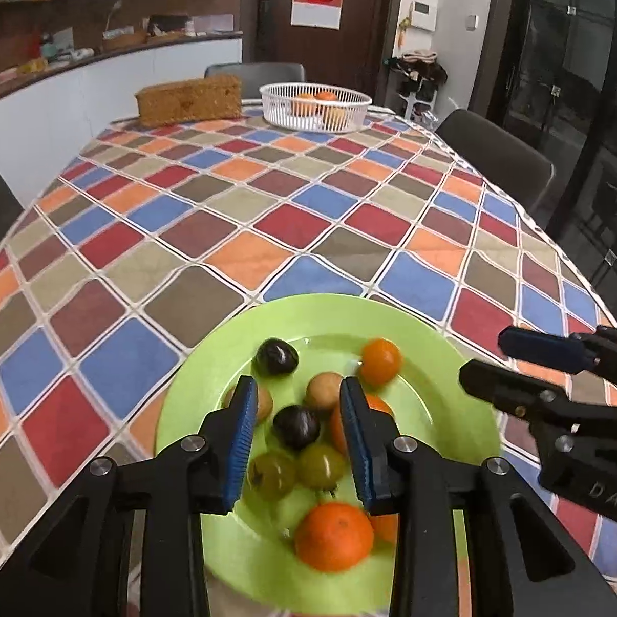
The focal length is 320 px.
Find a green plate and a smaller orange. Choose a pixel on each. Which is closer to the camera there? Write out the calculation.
Green plate: at (246, 545), depth ≈ 13.0 cm
Smaller orange: at (380, 367), depth ≈ 19.5 cm
Comparison: 13.0 < 19.5
Closer: green plate
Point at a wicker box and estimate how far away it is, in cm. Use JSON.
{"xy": [200, 99], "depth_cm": 59.5}
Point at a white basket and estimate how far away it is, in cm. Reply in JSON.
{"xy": [340, 115], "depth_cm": 57.8}
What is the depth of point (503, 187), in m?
0.508
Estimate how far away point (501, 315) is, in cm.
27.8
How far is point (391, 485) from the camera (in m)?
0.068
